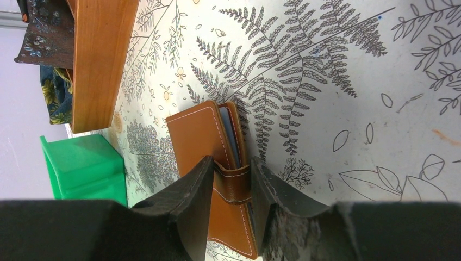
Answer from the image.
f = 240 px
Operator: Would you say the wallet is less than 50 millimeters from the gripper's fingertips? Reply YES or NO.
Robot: YES
